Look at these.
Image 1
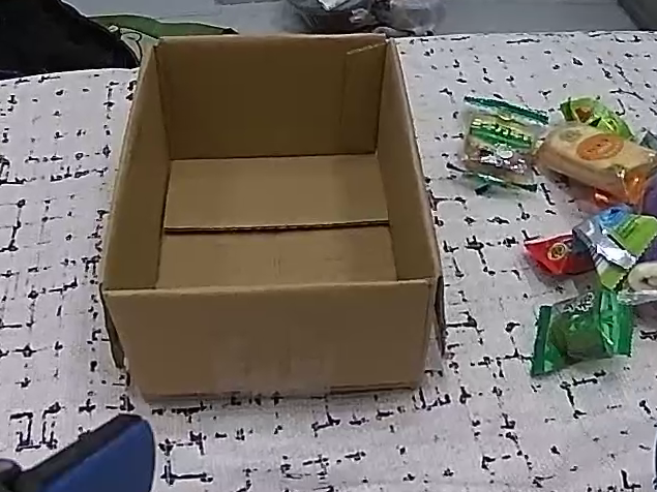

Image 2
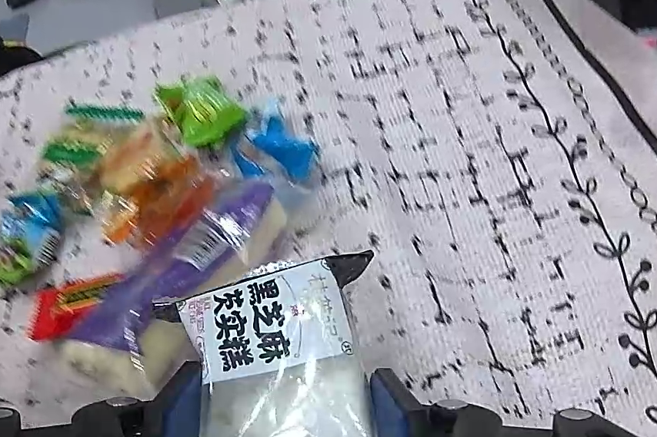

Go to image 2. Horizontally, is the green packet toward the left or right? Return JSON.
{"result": "left"}
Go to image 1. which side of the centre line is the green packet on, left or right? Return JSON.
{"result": "right"}
